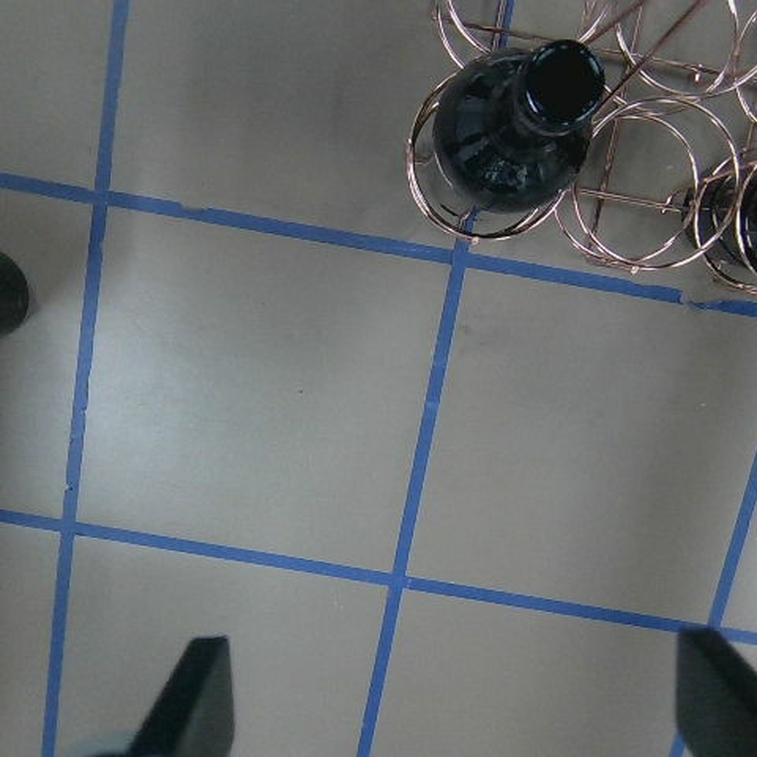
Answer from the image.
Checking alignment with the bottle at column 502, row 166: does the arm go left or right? For the bottle at column 502, row 166, it's right.
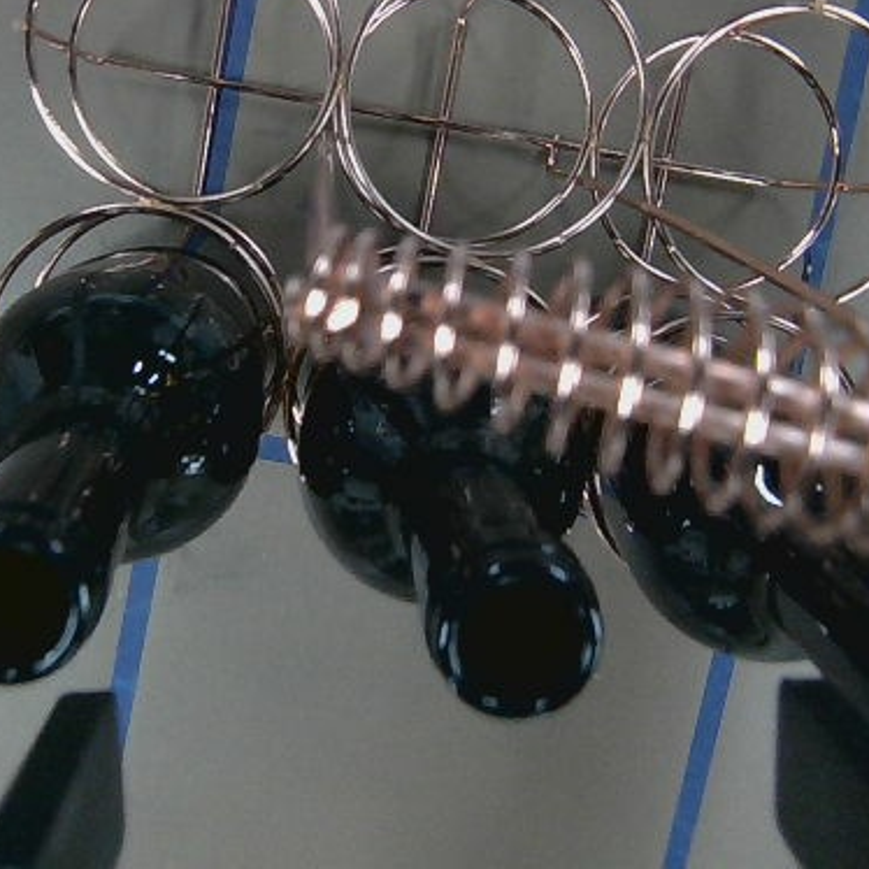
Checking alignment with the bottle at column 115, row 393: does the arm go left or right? For the bottle at column 115, row 393, it's left.
